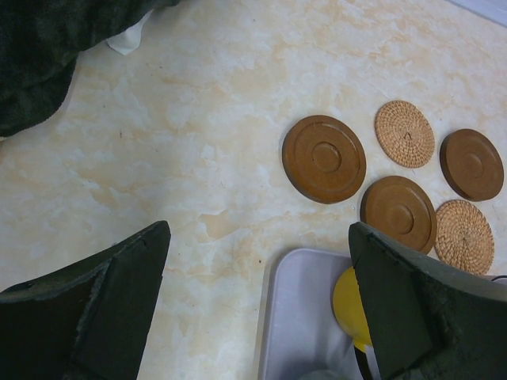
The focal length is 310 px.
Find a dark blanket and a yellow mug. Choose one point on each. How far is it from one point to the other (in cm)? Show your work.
Dark blanket: at (32, 63), depth ~ 21.8 cm
Yellow mug: at (348, 305), depth ~ 30.3 cm
Difference across the image ~ 32.2 cm
Depth difference = 30.3 - 21.8 = 8.5 cm
Distance = sqrt(difference across the image**2 + depth difference**2) = sqrt(32.2**2 + 8.5**2) = 33.3 cm
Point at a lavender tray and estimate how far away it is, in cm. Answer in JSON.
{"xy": [305, 317], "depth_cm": 32.2}
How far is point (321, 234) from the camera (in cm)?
35.4
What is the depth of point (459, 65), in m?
0.504
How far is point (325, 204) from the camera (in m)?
0.364
